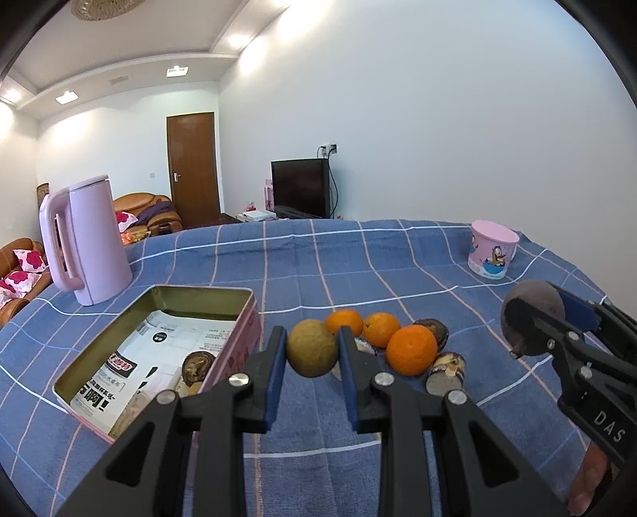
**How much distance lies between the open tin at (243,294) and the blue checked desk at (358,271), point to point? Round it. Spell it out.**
twenty-one centimetres

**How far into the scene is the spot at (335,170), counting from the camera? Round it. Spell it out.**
one hundred sixty-eight centimetres

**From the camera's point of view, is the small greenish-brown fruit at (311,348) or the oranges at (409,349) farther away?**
the oranges

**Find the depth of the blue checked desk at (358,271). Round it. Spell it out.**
forty centimetres

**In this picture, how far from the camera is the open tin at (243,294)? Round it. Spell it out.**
twenty-six centimetres

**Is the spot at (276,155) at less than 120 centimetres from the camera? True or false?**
false

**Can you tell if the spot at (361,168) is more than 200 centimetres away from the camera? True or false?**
false

